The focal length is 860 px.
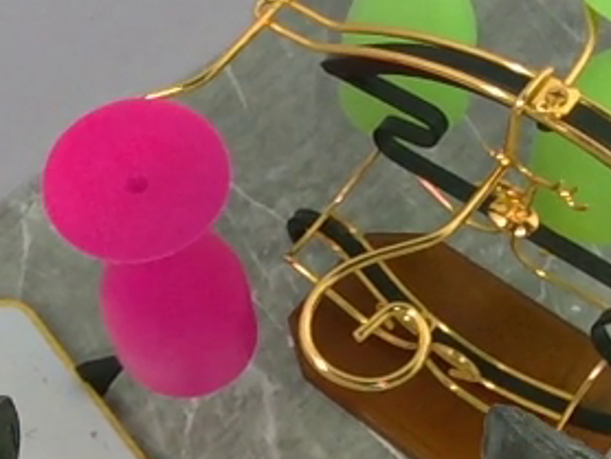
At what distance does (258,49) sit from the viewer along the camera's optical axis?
0.740 meters

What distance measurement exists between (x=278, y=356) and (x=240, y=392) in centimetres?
3.6

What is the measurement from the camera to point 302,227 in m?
0.553

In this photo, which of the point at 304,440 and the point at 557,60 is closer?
the point at 304,440

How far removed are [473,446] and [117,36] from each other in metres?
0.394

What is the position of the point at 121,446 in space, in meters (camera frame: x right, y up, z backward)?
(-0.117, -0.138, -0.531)

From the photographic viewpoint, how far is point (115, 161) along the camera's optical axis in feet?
1.135

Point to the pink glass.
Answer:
(152, 251)

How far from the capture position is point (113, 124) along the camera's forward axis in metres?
0.352

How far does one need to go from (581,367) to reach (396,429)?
0.412 ft

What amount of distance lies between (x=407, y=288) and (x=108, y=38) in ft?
0.951

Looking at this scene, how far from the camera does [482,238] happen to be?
0.629m

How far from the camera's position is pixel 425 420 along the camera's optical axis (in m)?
0.544

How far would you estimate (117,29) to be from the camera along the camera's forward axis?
25.73 inches

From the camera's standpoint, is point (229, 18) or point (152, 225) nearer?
point (152, 225)

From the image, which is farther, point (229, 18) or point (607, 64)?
point (229, 18)

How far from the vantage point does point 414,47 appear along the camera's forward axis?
1.153 feet

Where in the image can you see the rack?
[552,99]

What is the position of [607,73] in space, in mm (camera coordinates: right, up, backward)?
(144, 74, -427)
